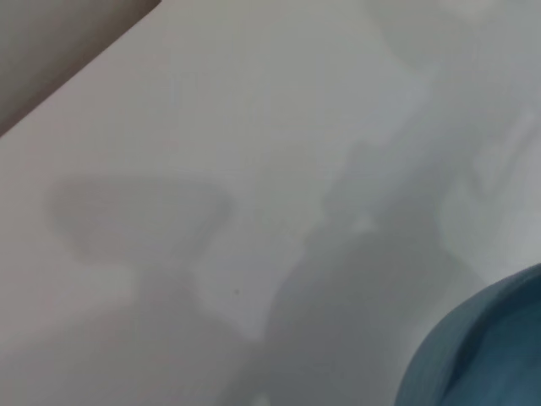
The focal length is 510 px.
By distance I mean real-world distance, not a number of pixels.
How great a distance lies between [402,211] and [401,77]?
10.2 cm

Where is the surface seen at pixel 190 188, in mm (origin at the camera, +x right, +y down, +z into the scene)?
(-47, -11, 326)

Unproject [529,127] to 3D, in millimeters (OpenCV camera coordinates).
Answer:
(183, -54, 360)

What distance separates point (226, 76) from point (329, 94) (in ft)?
0.236

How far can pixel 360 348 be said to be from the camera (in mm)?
298

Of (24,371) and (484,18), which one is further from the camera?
(484,18)

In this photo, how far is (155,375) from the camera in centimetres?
28.5

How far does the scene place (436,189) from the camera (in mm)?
338

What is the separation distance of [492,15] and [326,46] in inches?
5.20

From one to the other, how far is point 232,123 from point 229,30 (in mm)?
77

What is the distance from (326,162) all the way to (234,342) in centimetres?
12.9

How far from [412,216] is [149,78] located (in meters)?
0.199

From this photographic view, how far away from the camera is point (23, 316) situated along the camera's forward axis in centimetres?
29.2

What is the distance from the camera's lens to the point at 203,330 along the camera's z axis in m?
0.295

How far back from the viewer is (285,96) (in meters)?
0.355

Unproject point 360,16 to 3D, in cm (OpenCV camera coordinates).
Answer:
(7.1, -14.0, 38.5)

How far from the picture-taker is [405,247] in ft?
1.055

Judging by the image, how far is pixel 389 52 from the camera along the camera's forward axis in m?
0.375

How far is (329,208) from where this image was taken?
1.075 ft
